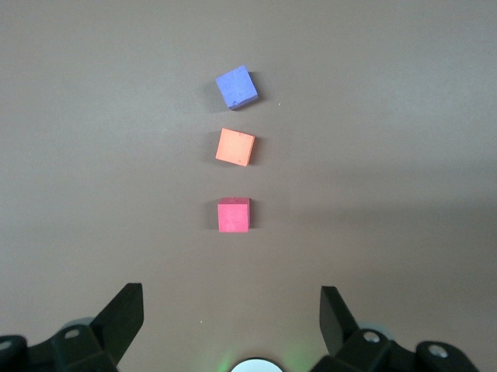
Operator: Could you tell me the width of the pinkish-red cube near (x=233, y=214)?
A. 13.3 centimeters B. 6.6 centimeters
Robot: B
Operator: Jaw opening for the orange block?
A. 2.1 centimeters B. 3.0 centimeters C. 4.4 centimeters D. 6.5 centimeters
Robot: D
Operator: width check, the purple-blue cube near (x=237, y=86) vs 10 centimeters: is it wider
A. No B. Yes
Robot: A
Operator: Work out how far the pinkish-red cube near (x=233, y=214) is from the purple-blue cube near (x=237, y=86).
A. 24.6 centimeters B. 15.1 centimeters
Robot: A
